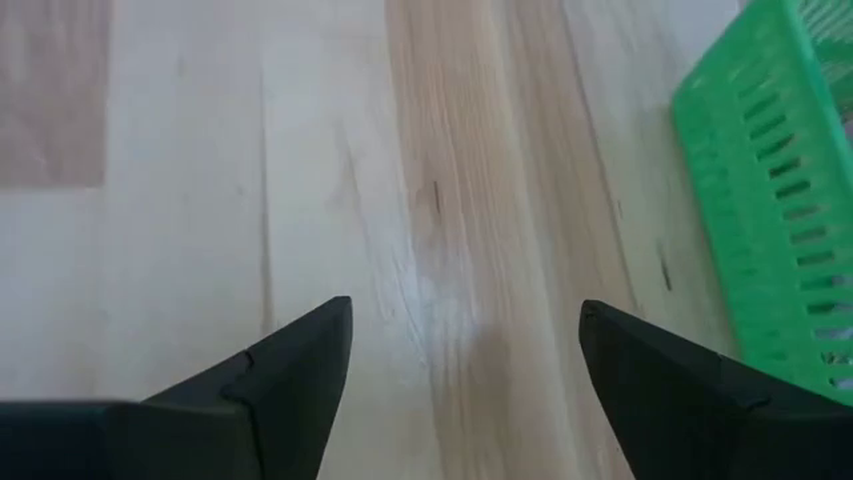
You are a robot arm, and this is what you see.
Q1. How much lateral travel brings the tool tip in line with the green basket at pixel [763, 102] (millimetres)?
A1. 94 mm to the right.

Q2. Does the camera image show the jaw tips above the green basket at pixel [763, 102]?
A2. No.

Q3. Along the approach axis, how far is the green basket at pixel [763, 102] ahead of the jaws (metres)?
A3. 0.045 m.

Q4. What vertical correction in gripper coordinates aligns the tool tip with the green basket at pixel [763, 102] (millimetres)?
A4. 49 mm up.

